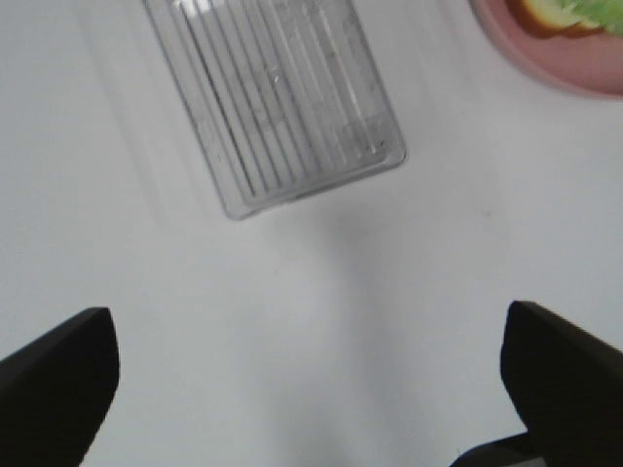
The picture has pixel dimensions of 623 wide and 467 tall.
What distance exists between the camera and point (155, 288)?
1.231 feet

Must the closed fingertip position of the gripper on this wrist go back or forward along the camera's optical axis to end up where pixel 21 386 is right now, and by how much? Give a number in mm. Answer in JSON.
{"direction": "back", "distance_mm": 38}

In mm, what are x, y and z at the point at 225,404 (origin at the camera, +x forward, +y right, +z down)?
(376, -65, 149)

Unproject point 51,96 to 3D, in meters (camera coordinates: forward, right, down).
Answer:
(0.373, -0.199, -0.089)

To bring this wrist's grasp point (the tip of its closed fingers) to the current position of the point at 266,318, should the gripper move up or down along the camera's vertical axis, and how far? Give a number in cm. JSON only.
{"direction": "down", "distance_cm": 5.1}

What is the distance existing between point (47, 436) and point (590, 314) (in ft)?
1.237

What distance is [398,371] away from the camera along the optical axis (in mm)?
369

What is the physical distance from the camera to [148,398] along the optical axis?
0.378 meters

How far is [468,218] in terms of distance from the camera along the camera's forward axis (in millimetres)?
364

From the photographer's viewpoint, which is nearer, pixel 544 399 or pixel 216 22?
pixel 544 399

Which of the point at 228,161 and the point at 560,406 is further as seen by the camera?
the point at 228,161

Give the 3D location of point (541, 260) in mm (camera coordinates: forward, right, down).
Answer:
(363, 174, 36)

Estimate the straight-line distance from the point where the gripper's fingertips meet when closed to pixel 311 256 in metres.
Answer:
0.249

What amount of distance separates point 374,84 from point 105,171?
21.7cm

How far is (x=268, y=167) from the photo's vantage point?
1.216 ft

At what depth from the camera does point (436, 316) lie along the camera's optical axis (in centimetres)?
36.7

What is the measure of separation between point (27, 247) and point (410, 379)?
0.313 metres

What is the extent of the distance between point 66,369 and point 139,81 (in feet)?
1.032

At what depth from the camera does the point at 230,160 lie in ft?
1.218

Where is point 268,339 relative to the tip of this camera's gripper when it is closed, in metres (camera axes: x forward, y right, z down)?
(0.252, -0.032, 0.067)

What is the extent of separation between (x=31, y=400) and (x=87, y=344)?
0.75 inches

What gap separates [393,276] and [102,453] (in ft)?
0.878

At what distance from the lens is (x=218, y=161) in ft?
1.217

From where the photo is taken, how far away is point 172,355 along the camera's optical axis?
1.235 ft
